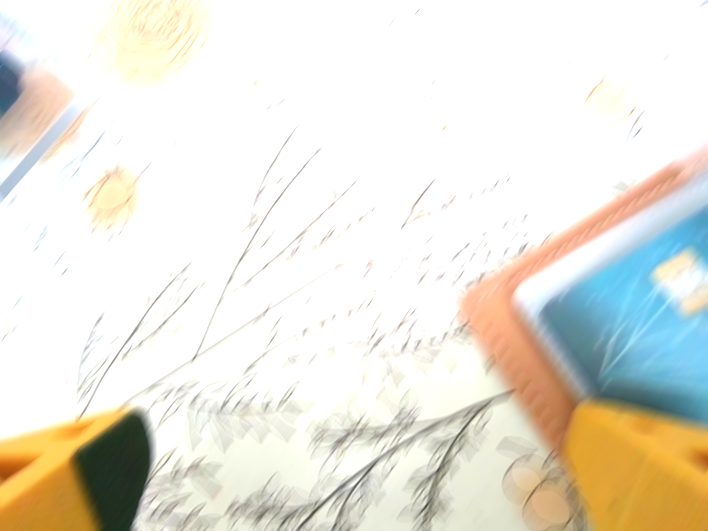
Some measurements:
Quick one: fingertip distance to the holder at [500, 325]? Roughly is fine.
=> about 4 cm
